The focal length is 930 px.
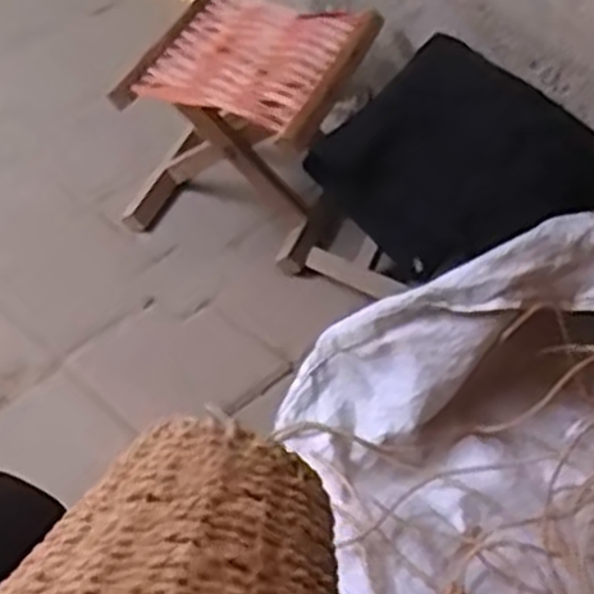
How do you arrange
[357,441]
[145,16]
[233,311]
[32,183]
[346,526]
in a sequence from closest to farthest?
[346,526], [357,441], [233,311], [32,183], [145,16]

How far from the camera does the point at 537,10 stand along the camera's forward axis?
1.174 meters

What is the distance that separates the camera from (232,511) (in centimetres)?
41.3

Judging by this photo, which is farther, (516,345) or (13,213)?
(13,213)

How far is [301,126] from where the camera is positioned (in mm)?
1121

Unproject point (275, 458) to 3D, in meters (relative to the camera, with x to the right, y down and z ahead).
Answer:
(-0.011, 0.080, 0.459)

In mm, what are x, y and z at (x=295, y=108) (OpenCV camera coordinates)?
(-3, -241, 1177)

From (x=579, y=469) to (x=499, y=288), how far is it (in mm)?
223

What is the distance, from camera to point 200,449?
44.9cm

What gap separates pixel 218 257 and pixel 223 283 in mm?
47

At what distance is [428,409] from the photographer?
3.456ft

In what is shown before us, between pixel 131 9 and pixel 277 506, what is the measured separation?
4.889ft

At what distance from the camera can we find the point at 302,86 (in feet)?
3.876

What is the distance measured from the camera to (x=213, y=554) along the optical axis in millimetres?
385

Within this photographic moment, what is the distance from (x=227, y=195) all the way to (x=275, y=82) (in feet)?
0.708

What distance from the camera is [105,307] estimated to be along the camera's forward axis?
1.213m

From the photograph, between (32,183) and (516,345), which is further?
(32,183)

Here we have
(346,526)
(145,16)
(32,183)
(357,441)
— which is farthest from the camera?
(145,16)

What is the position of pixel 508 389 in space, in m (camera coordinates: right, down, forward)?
(0.255, 0.112, 1.135)

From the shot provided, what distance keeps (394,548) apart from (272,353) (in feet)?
1.042

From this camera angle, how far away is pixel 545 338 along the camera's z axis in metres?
1.100

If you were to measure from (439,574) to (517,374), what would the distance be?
284mm
